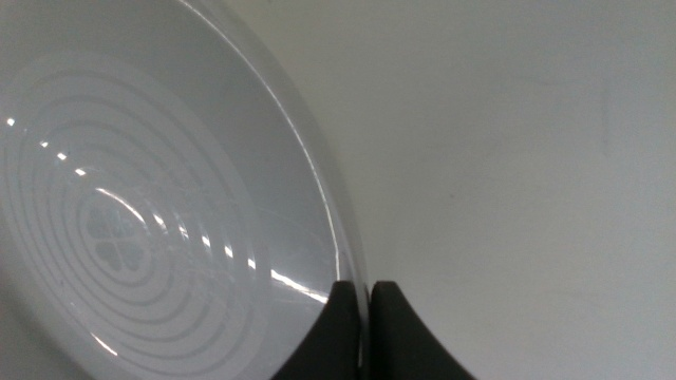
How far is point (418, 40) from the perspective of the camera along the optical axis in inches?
5.75

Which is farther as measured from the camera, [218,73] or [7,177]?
[7,177]

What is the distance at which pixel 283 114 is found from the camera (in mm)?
168

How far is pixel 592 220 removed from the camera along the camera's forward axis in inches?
5.85

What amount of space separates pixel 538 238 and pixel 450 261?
0.03 metres

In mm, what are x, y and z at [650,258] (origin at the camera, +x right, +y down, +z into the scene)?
(95, 21, 147)

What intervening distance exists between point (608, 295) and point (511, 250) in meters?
0.03

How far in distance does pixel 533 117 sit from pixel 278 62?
8.3 centimetres

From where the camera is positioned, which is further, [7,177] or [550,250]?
[7,177]

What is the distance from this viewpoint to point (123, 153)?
18.6cm

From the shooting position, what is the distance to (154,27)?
0.545 ft

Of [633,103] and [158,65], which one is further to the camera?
[158,65]

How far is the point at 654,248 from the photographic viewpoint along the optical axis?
0.15 m

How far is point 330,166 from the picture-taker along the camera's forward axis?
168mm

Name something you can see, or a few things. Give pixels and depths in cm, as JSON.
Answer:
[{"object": "grey-blue bowl", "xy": [158, 211], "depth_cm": 18.9}]

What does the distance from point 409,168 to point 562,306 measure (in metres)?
0.07

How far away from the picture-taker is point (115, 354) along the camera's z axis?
21.2 cm

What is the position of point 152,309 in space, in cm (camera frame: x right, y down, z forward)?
(-7.9, 5.1, 20.4)
